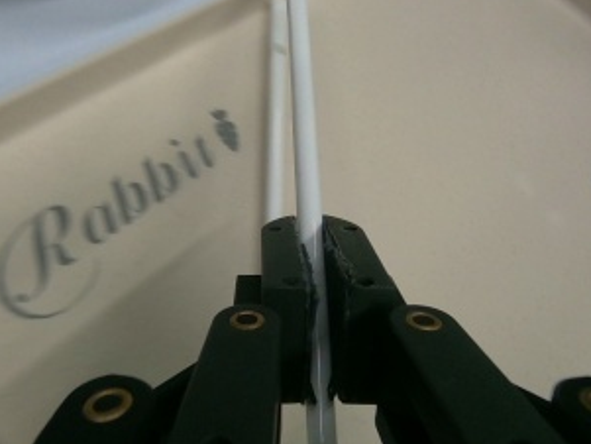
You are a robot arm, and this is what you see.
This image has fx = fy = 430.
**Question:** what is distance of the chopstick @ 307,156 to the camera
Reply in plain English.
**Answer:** From the viewpoint of this photo, the chopstick @ 307,156 is 113 mm away.

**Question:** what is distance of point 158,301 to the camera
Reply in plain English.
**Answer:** From the viewpoint of this photo, point 158,301 is 139 mm away.

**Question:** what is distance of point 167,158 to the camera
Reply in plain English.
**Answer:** From the viewpoint of this photo, point 167,158 is 162 mm away.

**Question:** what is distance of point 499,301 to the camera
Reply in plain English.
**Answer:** From the viewpoint of this photo, point 499,301 is 175 mm away.

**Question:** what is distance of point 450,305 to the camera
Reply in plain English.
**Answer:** From the viewpoint of this photo, point 450,305 is 168 mm away.

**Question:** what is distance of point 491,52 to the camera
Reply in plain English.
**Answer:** From the viewpoint of this photo, point 491,52 is 244 mm away.

